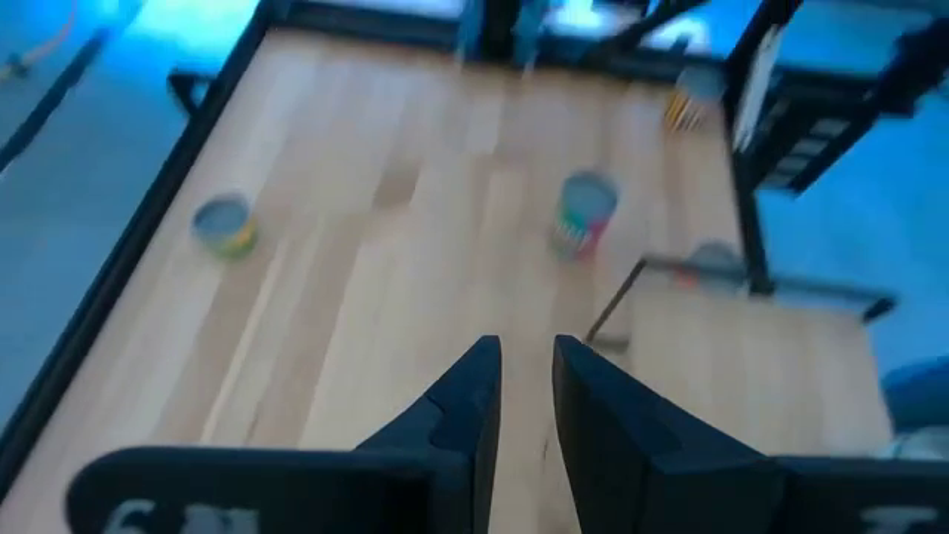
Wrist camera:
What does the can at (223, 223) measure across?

The physical width of the can at (223, 223) comes out to 7.3 centimeters.

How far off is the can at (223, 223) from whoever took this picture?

The distance from the camera to the can at (223, 223) is 54.5 centimeters.

